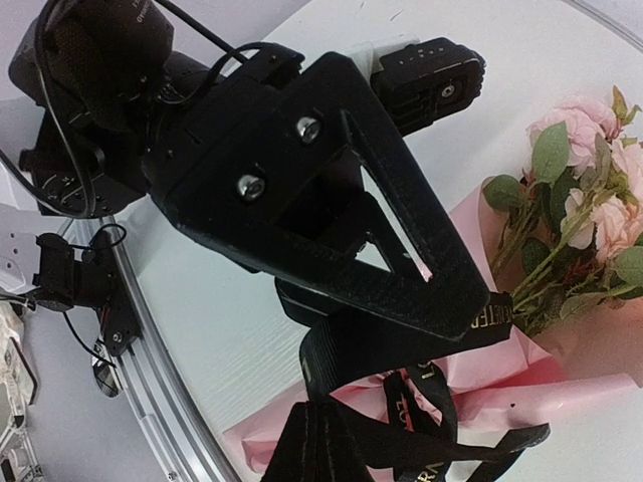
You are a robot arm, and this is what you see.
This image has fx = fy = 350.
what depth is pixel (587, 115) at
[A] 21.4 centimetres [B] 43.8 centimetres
A
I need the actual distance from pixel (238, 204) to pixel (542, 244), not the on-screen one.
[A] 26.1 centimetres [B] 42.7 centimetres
A
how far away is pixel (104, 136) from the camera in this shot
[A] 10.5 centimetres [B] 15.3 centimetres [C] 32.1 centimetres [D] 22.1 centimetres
B
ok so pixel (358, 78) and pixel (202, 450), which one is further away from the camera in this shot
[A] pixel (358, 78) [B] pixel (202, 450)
B
